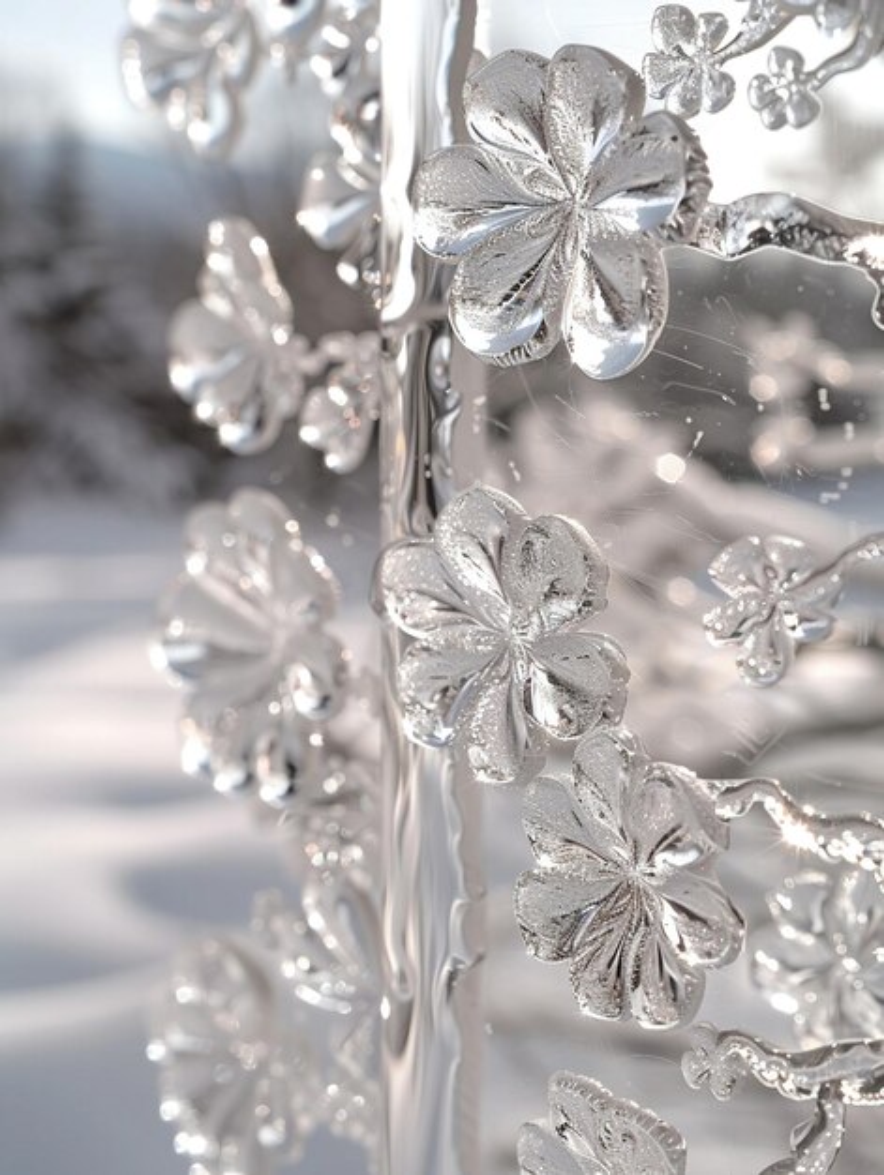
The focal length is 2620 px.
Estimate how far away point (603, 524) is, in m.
0.397
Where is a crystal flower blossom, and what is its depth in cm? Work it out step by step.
Pixel: (560, 211)
Opposite edges: (545, 353), (567, 45)
Span in pixels = sqrt((567 - 545)^2 + (353 - 45)^2) = 309 px
Physical span ≈ 4.5 cm
Distance = focal length * physical span / span in pixels = 2620 * 4.5 / 309 = 38.2 cm
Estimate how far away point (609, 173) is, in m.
0.376
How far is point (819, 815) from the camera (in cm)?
38.6
